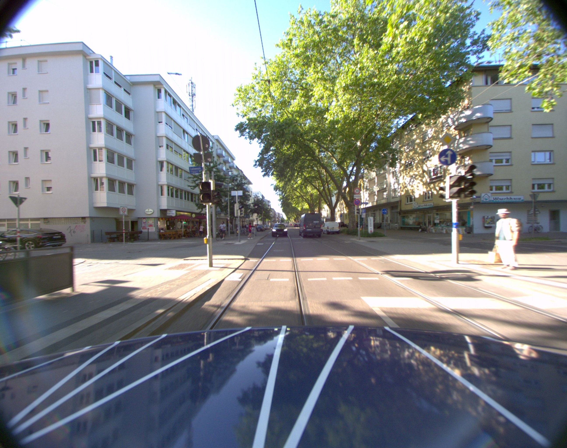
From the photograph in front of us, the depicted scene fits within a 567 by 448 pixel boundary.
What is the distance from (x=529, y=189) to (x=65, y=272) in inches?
1318

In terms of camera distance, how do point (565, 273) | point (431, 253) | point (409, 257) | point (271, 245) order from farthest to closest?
point (271, 245) → point (431, 253) → point (409, 257) → point (565, 273)

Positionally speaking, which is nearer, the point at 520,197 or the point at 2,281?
the point at 2,281

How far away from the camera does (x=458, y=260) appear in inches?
319

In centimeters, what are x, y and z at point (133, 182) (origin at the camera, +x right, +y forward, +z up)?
(-1611, 2118, 466)

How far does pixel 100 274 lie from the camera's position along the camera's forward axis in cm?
711

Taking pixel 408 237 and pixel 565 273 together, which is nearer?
pixel 565 273

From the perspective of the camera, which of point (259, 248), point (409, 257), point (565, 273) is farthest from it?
point (259, 248)

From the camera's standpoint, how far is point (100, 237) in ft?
62.6

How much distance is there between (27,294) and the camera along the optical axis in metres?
3.44

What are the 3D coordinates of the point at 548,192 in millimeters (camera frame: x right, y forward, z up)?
(26514, 20016, 3415)

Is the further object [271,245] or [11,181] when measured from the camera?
[11,181]

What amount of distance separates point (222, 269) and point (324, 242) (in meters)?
10.9

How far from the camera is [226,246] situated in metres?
15.3

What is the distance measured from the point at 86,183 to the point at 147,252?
11.6 meters

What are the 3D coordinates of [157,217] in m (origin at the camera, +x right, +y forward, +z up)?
(-13.96, 21.93, 0.92)

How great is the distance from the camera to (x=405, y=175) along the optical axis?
31.5 meters

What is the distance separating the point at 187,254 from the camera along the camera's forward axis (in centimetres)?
1164

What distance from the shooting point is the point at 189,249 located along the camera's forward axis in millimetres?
13913

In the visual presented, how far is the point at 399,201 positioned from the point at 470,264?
28849mm

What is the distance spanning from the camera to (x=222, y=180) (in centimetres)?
2695

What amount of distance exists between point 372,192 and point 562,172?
25108mm

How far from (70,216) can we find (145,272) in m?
17.9
